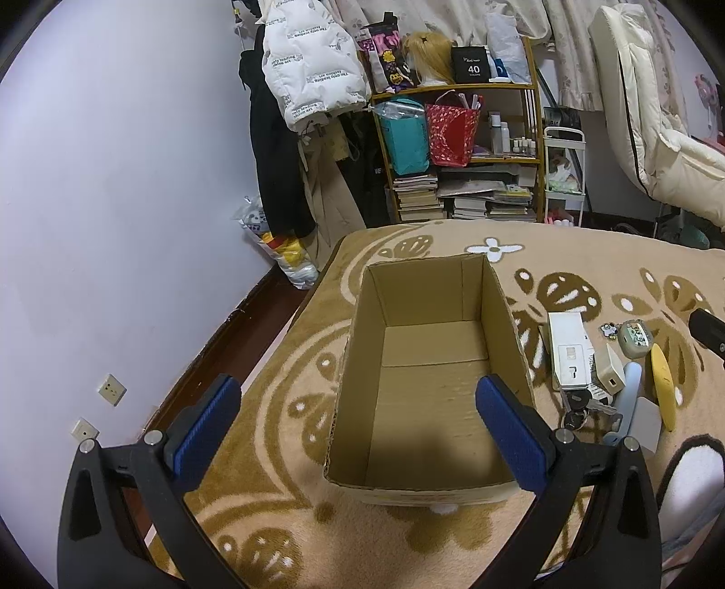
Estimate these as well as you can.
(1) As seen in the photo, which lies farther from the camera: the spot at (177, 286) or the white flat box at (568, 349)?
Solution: the spot at (177, 286)
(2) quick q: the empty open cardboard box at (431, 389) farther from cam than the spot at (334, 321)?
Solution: no
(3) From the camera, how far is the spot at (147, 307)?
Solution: 79.4 centimeters
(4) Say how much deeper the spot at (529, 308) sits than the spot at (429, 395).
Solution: 5.6 centimeters
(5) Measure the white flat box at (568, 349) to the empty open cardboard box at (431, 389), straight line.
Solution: 17.8 centimeters
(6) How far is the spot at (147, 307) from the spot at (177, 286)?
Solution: 15.4 centimeters
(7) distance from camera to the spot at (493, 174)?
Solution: 106.1 centimeters
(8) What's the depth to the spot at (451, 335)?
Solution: 35.5 centimeters
